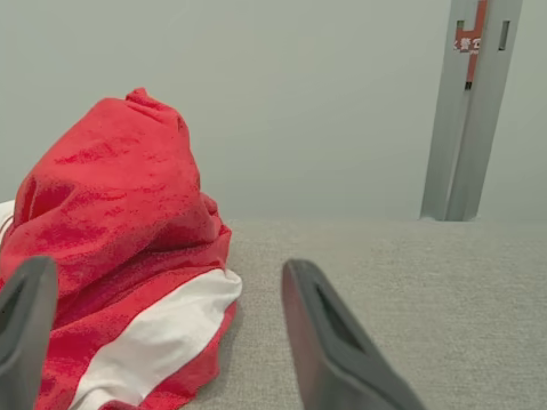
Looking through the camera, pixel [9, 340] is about 8 centimetres away.
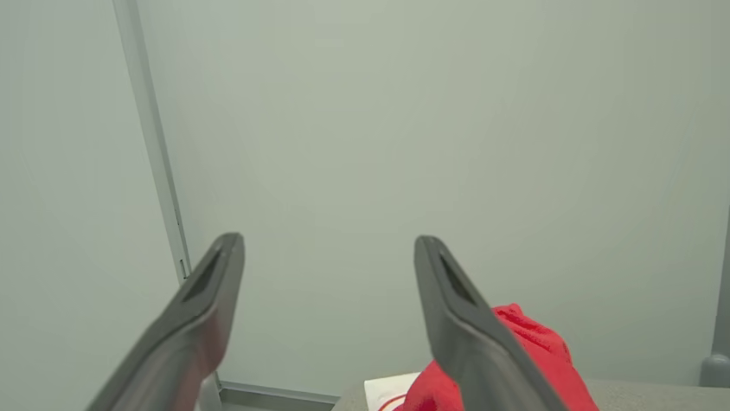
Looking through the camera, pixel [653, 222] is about 65 centimetres away.
